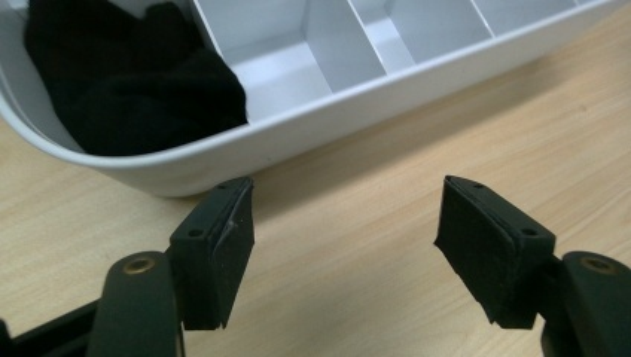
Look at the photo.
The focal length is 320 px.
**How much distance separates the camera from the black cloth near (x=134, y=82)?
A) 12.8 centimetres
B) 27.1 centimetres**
A)

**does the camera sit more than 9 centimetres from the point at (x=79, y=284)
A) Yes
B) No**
A)

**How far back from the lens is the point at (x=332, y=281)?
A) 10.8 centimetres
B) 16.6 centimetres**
B)

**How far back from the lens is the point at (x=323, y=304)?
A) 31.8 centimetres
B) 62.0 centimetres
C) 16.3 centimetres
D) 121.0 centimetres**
C)

